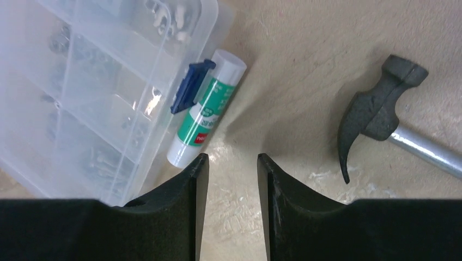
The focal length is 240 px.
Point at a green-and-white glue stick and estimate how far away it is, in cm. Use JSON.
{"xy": [204, 112], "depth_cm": 13.9}
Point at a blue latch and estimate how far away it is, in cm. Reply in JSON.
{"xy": [191, 82], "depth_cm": 12.9}
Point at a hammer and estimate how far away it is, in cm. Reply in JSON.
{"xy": [369, 119], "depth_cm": 11.3}
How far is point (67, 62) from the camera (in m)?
0.182
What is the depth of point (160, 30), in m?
0.148
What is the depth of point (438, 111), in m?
0.115
